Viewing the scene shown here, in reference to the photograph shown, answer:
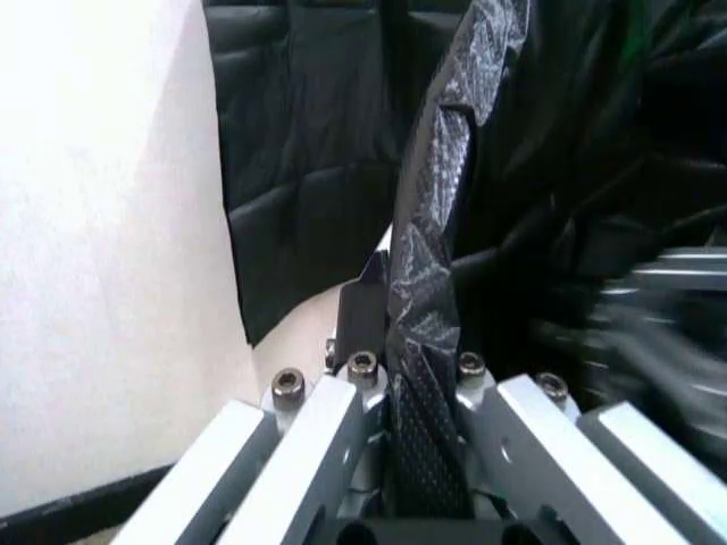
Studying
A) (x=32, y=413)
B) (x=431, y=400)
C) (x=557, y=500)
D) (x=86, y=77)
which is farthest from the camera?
(x=32, y=413)

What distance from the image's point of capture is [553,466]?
0.064m

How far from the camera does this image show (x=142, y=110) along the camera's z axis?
33.9cm

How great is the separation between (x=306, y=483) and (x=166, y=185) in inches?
14.51

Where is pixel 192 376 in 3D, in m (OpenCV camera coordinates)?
(-0.206, 0.090, 0.442)

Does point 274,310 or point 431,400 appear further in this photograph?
point 274,310

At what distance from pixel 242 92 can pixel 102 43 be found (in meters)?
0.132

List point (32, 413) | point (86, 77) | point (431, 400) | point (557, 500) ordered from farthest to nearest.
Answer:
1. point (32, 413)
2. point (86, 77)
3. point (431, 400)
4. point (557, 500)

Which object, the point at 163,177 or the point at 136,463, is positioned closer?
the point at 163,177

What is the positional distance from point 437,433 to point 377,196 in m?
0.356

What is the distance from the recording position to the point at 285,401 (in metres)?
0.088

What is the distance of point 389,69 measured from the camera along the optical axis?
38.2cm

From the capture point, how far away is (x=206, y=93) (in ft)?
1.157

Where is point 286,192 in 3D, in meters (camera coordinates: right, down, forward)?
(-0.076, -0.063, 0.368)

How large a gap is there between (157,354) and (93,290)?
83mm

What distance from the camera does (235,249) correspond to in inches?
13.36

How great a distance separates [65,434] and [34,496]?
7.4 centimetres

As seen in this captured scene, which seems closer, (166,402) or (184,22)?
(184,22)

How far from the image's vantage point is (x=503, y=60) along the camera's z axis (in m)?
0.107

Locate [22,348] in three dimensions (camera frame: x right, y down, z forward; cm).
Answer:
(-34.6, 5.4, 37.0)

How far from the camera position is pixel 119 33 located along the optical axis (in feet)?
1.032

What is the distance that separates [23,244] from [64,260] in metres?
0.032

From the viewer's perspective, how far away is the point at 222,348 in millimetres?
444
